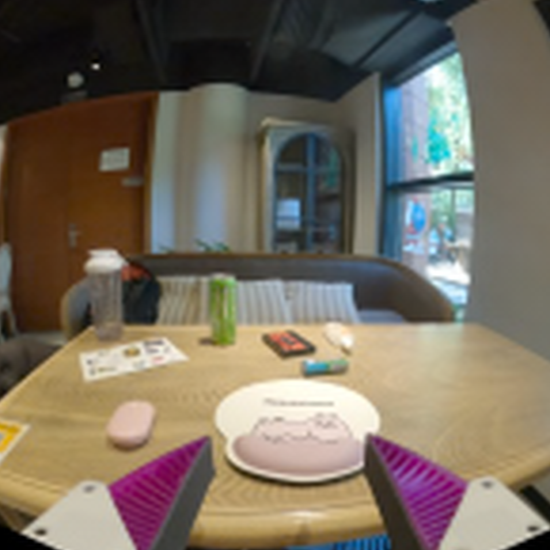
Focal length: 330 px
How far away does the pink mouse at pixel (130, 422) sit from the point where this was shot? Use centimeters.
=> 36
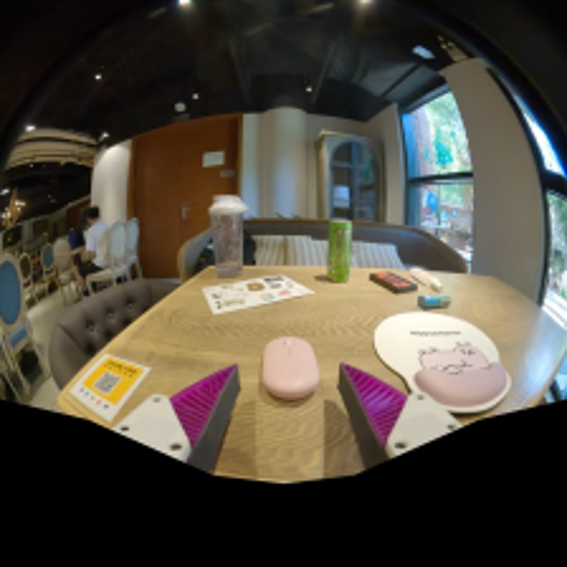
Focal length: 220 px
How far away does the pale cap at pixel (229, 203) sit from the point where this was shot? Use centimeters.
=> 51
